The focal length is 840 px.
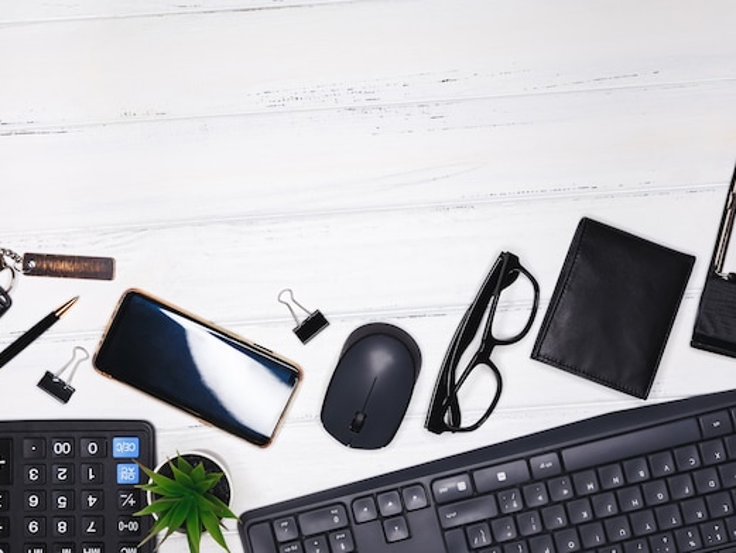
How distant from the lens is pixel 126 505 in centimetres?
91

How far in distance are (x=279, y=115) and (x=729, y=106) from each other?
51cm

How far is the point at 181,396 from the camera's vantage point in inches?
36.6

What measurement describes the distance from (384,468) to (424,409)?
8cm

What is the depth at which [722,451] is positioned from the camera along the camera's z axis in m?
0.92

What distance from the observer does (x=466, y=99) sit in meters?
0.95

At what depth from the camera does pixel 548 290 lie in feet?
3.17

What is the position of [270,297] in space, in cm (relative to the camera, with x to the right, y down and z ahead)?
(-11, 2, 95)

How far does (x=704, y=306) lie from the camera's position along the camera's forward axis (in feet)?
3.15

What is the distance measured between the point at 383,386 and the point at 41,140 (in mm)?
467

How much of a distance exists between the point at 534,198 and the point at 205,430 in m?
0.46

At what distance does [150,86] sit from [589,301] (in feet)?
1.79

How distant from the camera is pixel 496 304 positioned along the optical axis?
0.94m

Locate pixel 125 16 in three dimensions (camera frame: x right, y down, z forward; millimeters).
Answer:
(-269, -288, 925)

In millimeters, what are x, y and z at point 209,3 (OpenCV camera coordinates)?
(-176, -303, 929)

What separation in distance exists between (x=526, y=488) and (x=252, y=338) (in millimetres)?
344

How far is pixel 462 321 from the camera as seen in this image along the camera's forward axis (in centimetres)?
95

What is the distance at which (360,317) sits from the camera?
95 cm
